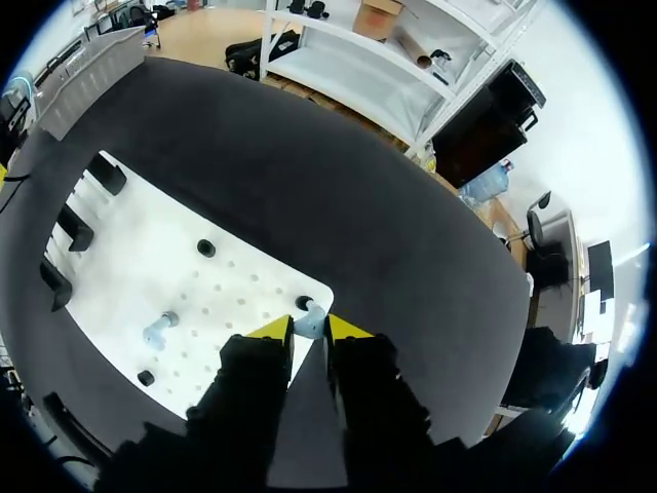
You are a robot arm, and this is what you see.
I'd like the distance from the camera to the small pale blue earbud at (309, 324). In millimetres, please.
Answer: Its depth is about 114 millimetres.
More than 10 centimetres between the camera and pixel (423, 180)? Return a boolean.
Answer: true
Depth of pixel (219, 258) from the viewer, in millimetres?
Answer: Around 150 millimetres.
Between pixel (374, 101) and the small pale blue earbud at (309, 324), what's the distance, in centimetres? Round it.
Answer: Around 144 centimetres.
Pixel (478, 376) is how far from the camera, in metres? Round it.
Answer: 0.18 metres from the camera.
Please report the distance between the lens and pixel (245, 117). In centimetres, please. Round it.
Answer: Around 19 centimetres.
